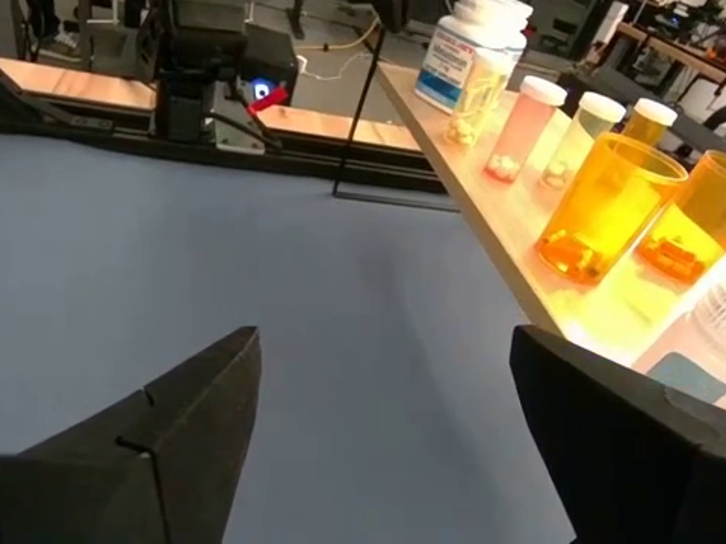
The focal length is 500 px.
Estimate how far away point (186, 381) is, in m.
0.077
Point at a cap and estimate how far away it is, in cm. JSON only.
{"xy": [539, 88], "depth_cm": 28.7}
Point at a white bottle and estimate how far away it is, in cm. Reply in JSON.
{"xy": [451, 53], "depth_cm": 38.1}
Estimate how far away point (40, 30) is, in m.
1.957
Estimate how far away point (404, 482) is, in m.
0.294
